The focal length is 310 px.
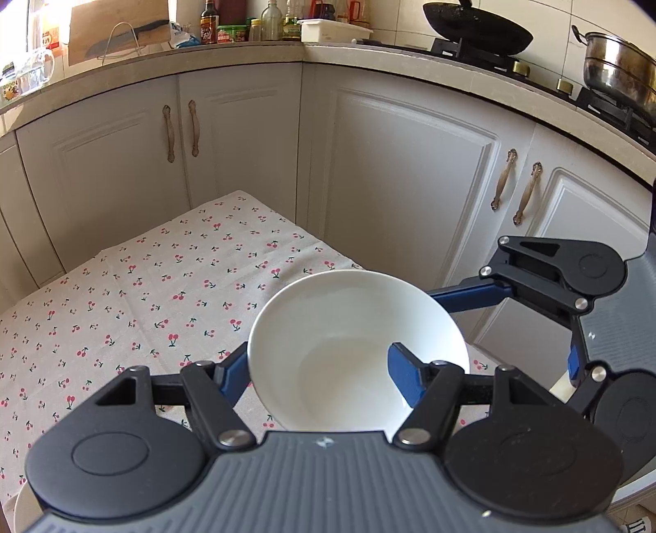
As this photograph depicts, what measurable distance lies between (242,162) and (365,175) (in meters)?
0.341

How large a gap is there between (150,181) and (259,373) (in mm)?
674

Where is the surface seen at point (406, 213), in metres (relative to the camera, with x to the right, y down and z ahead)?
(0.211, -0.160, 0.759)

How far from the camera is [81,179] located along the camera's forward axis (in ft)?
1.556

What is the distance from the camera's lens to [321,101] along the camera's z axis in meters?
0.760

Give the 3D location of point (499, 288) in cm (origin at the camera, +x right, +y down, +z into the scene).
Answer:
(9.7, 0.7, 15.1)

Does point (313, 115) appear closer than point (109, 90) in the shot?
No

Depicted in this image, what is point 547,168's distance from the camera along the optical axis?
442mm

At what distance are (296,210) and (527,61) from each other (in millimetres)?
1001

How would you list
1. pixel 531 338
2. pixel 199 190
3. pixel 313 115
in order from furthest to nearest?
pixel 313 115, pixel 199 190, pixel 531 338

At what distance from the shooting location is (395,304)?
0.178m

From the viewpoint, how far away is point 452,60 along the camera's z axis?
0.431m

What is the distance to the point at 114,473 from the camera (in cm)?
3.9

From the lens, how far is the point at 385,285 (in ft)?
0.583

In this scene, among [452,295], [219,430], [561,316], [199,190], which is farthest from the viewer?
[199,190]

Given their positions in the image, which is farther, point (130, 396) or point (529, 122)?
point (529, 122)

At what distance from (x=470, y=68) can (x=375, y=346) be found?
53.7 cm

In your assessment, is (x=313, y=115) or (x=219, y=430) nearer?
(x=219, y=430)

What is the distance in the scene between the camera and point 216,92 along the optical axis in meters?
0.605

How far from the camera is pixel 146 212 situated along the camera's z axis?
65.2 centimetres

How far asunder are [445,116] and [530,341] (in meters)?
0.569

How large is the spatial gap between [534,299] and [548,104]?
1.501ft

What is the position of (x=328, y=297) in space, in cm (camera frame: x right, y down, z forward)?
(0.2, 1.3, 17.9)
